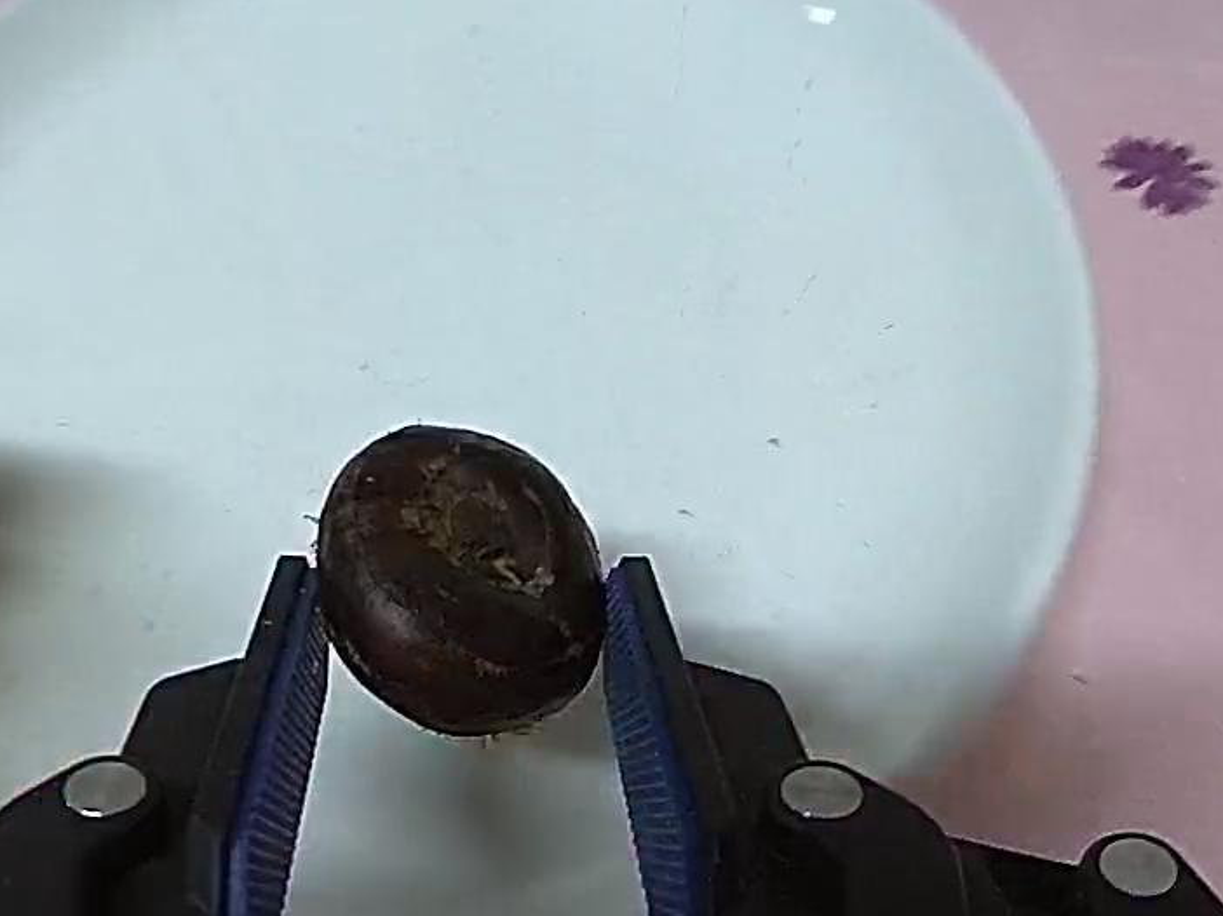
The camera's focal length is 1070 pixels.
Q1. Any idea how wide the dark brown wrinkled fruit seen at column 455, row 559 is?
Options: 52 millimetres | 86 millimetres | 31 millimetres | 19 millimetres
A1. 31 millimetres

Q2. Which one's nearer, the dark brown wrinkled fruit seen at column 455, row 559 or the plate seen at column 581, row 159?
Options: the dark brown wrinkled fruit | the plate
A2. the dark brown wrinkled fruit

